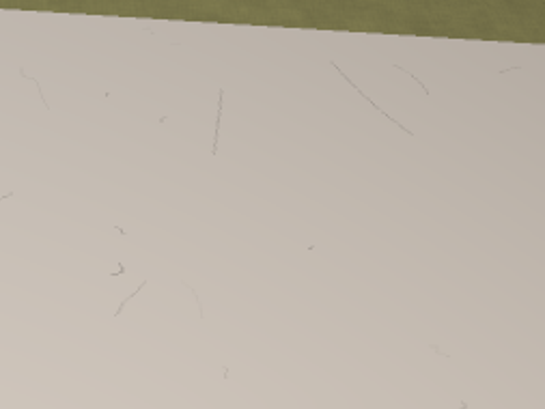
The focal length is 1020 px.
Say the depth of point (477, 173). Approx. 29.0 centimeters
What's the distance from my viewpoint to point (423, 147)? Approx. 29.4 centimeters
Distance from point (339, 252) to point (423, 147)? Approx. 5.3 centimeters
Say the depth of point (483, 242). Approx. 27.1 centimeters
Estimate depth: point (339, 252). Approx. 25.8 centimeters
